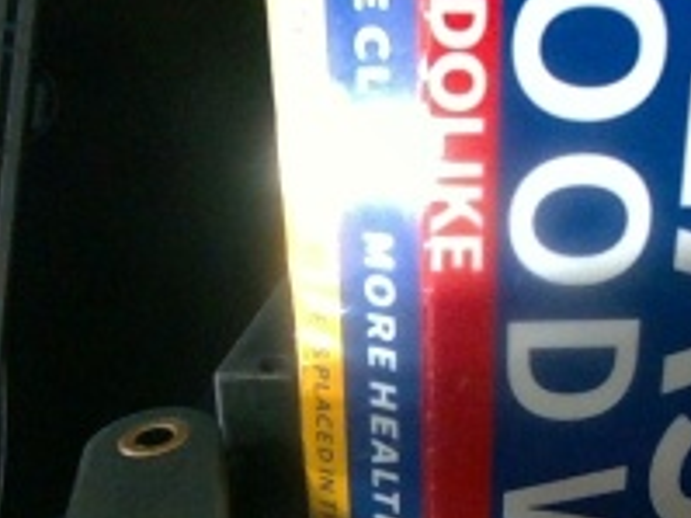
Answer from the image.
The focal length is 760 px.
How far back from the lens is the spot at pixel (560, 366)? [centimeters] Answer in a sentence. Along the camera's viewing axis, the spot at pixel (560, 366) is 6.3 cm out.
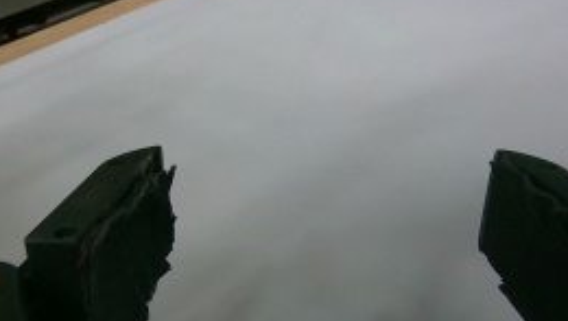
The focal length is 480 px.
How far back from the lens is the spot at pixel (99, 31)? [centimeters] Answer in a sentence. Along the camera's viewing axis, the spot at pixel (99, 31) is 43.2 cm out.
